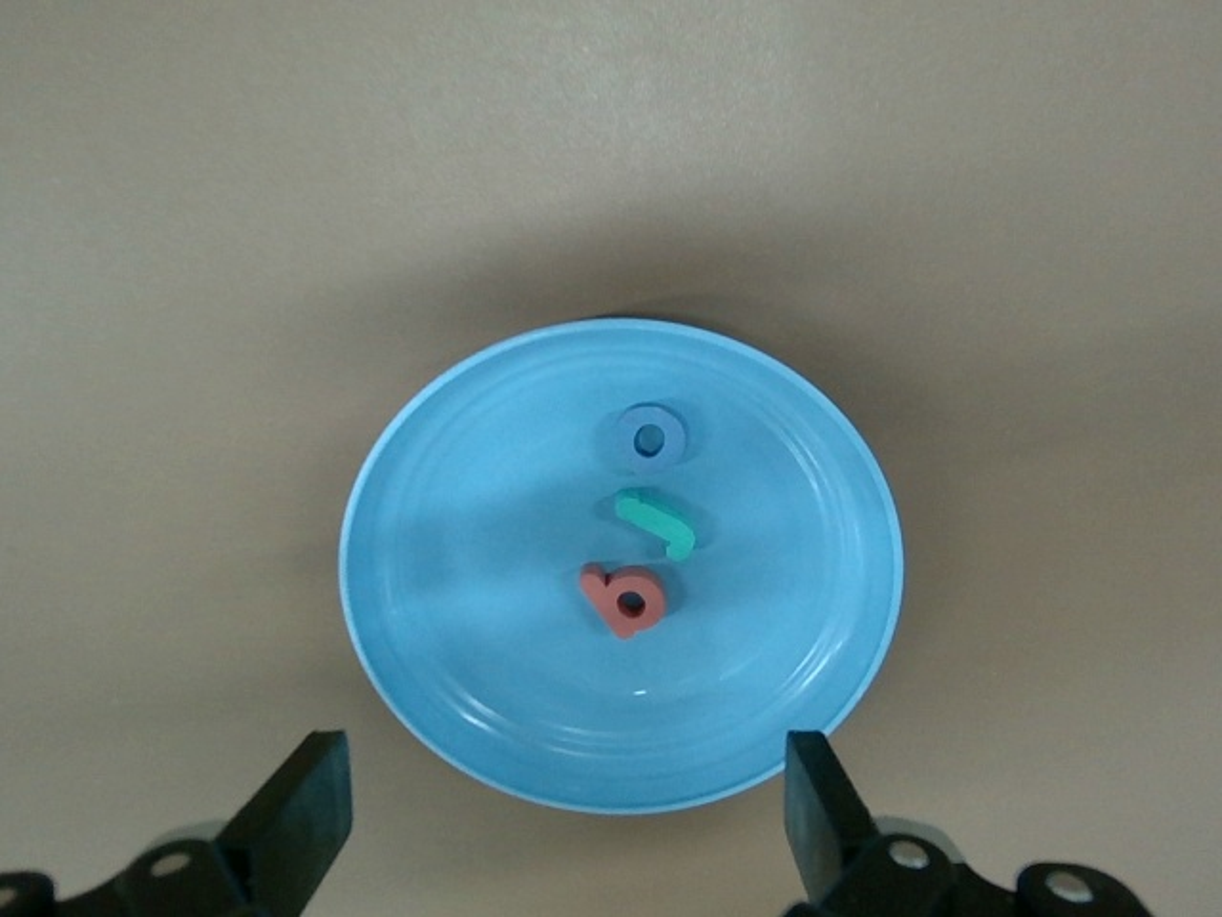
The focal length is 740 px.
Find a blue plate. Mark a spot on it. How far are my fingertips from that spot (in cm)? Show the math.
Where the fingertips would meet: at (570, 746), depth ~ 16.4 cm
Blue plate: at (438, 554), depth ~ 27.3 cm
Forward = object depth - fingertip depth = 27.3 - 16.4 = 10.9 cm
Right of the fingertips ~ -5.6 cm
Down from the fingertips ~ -3.0 cm
Total distance = sqrt(forward**2 + right**2 + down**2) = sqrt(10.9**2 + (-5.6)**2 + (-3.0)**2) = 12.6 cm
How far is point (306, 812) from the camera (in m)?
0.128
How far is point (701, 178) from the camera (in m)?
0.234
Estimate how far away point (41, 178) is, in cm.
23.5
